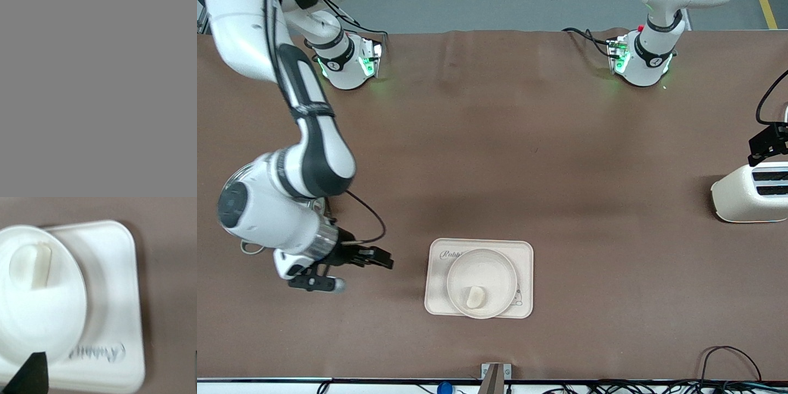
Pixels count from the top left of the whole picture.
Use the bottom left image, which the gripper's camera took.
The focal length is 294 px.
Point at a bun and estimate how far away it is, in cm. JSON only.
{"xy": [32, 265], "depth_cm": 37.4}
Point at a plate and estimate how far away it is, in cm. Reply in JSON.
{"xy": [30, 306], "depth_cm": 42.7}
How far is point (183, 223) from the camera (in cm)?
34.9
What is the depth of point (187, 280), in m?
0.350
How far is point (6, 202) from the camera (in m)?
0.437
